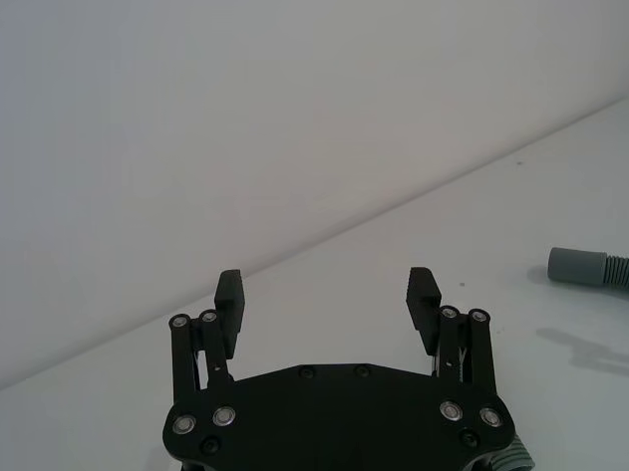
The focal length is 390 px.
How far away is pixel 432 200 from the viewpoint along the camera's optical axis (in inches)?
18.28

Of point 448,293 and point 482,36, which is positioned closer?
point 448,293

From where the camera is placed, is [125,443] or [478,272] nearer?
[125,443]

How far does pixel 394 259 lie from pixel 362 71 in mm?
185

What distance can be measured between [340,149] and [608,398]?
295 millimetres

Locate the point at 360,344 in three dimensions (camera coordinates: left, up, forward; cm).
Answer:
(-3.4, -8.1, 29.0)

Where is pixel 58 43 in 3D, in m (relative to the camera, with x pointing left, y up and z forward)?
(0.166, 0.125, 0.252)

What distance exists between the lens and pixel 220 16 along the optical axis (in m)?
0.294

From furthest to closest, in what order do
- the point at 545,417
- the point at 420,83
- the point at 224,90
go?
the point at 420,83 → the point at 224,90 → the point at 545,417

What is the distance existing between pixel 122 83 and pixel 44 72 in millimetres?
46

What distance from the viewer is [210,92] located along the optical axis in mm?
312

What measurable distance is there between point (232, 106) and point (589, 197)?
0.396 meters

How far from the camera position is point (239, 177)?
35.6 cm

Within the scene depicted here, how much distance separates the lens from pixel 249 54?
31.5 centimetres

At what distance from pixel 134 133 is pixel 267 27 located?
136 mm

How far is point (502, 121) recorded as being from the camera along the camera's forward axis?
557mm

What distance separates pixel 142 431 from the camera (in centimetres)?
25.1

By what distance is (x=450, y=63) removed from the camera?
45.0 cm

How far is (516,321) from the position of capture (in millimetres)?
294

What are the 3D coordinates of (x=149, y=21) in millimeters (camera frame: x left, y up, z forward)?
(116, 150, 272)

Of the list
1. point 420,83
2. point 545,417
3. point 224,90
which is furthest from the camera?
point 420,83

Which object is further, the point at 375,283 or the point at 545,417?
the point at 375,283

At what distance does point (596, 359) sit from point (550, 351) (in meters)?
0.027
